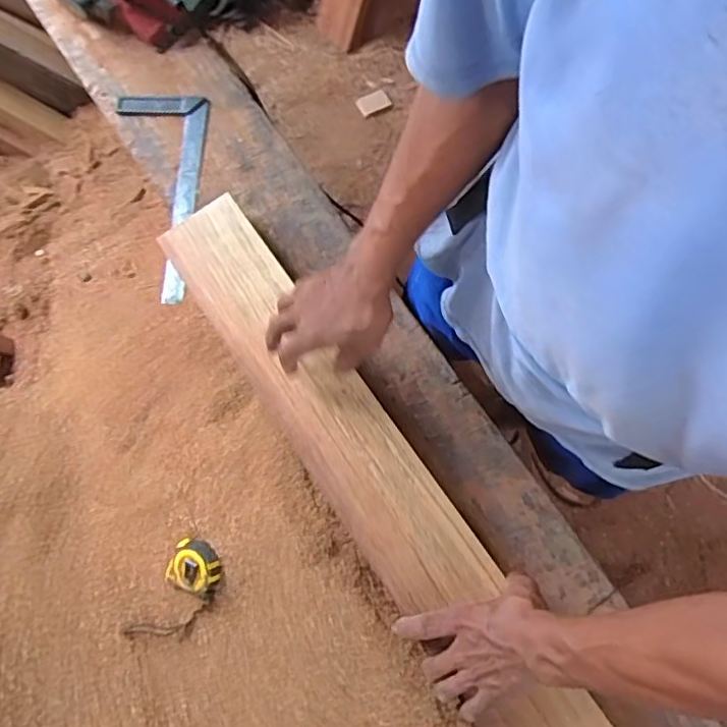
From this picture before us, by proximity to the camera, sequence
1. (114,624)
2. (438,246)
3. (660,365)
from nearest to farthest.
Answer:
1. (660,365)
2. (438,246)
3. (114,624)

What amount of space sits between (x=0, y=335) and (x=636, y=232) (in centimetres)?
112.3

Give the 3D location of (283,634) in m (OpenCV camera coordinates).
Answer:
(-0.097, 0.329, 0.733)

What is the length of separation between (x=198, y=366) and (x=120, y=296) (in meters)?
0.270

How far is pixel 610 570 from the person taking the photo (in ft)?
4.151

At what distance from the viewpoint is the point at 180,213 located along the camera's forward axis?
81.4 centimetres

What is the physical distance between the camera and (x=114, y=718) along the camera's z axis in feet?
2.389

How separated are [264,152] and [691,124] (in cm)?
69.7

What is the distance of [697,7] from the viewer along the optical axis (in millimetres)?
183

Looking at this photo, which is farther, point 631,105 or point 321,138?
point 321,138

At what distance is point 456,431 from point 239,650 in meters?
0.392

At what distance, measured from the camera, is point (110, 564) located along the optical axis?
829mm

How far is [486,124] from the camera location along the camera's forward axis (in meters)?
0.449

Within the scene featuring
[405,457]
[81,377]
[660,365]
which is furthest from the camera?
[81,377]

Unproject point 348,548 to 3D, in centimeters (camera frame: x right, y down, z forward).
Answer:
(-1.8, 22.4, 73.4)

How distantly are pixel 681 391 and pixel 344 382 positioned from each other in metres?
0.420

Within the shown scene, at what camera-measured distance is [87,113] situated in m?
1.374

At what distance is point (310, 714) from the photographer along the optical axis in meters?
0.724

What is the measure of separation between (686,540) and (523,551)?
774mm

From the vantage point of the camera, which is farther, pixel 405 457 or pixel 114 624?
pixel 114 624

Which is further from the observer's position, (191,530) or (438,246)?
(191,530)

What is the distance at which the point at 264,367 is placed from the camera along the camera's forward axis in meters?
0.709

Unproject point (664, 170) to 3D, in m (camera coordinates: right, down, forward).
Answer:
(0.112, -0.072, 0.225)
